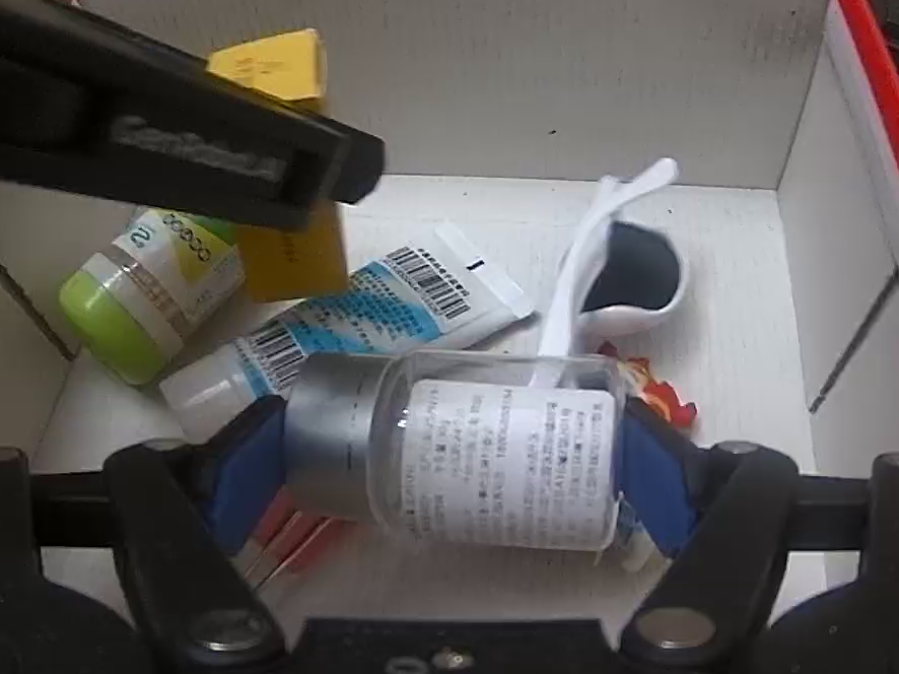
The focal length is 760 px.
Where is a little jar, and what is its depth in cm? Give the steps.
Pixel: (428, 442)
Endpoints: (285, 438), (617, 455)
Span in the image = √((617 - 285)² + (455 - 438)²) = 332 px
Real span ≈ 5.7 cm
Depth = focal length · real span / span in the image = 760 · 5.7 / 332 = 13.0 cm
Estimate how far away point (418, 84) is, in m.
0.279
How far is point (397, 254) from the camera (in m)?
0.273
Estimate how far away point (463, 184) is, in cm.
31.1
